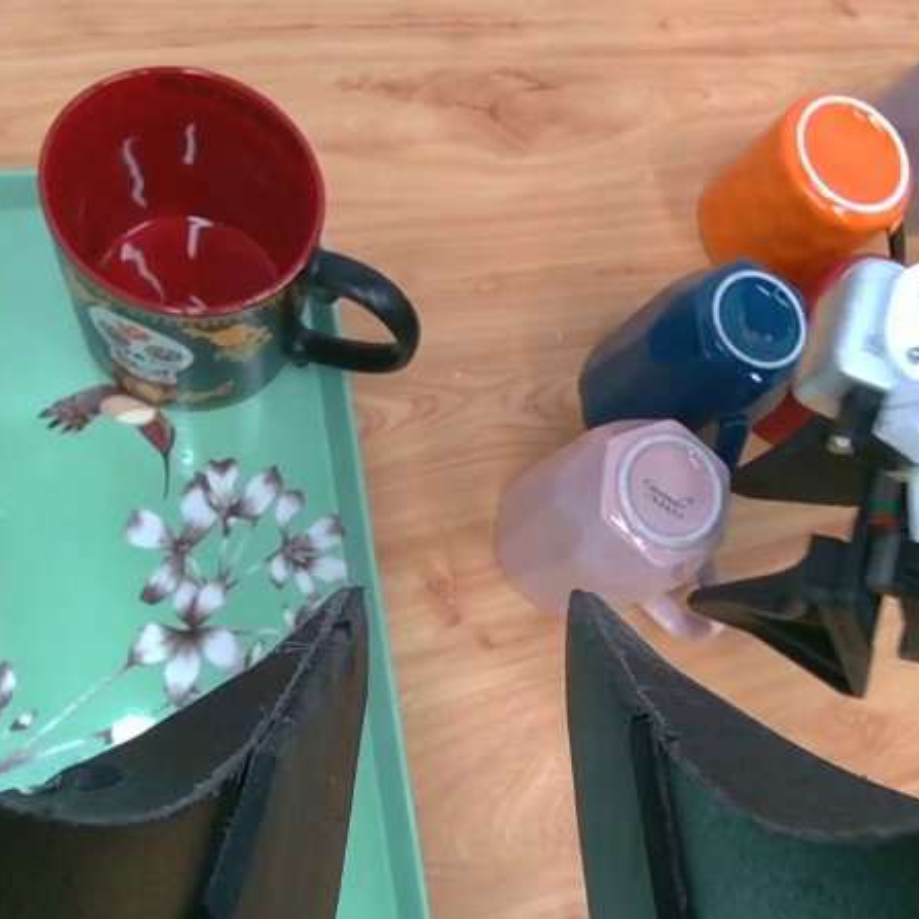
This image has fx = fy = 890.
If a pan meant to centre the mug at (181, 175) went the right way but far too far, which edge of the view would the mug drift toward, left or right?
=> right
Would the mug appear on the right or left if this photo were shown unmirrored?
=> left
